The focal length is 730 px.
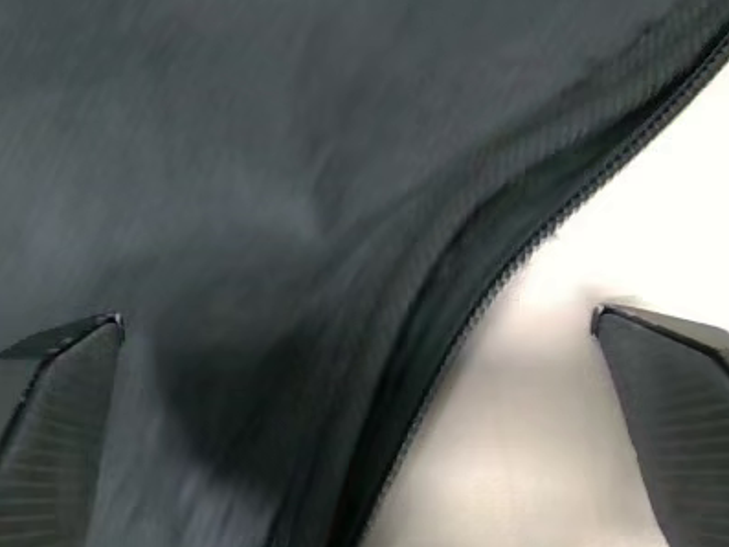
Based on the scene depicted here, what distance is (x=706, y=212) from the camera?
0.116 meters

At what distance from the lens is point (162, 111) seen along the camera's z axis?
12.0 cm

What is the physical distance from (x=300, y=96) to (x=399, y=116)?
0.017m

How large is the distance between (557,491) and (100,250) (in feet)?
0.264

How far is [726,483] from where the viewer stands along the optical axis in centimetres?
8.0

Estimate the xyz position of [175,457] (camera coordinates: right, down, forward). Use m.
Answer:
(-0.028, 0.027, 0.104)

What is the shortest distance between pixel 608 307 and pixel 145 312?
0.067 metres

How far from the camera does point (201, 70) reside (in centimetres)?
12.1

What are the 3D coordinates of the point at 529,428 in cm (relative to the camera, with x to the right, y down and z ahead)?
(2.4, 2.3, 11.2)

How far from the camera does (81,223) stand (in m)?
0.117

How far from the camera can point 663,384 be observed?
93 mm

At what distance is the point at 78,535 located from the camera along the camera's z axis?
81mm

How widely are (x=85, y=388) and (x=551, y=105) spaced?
0.078 m

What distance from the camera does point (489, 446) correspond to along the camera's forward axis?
0.112 metres

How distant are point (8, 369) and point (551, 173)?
81 millimetres

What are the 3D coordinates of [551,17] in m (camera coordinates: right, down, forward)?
(0.029, -0.040, 0.115)

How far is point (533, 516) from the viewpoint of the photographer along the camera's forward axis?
0.111 meters

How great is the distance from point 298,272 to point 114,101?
4.7 cm
